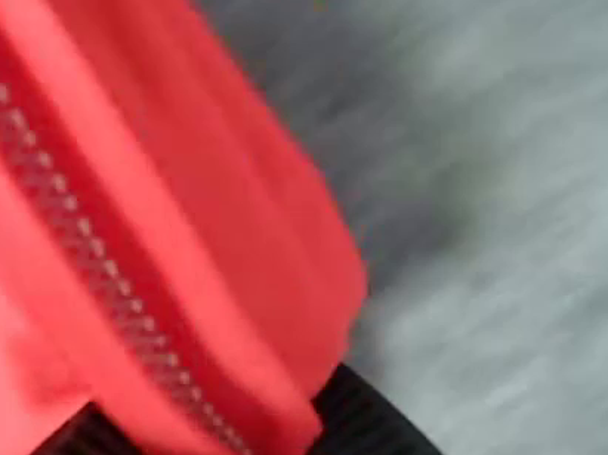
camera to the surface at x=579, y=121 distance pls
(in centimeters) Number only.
11.4
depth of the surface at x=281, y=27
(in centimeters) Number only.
11.0
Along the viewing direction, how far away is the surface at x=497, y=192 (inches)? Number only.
4.7
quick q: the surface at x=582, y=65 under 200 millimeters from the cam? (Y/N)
Y
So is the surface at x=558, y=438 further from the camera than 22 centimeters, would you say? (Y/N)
N
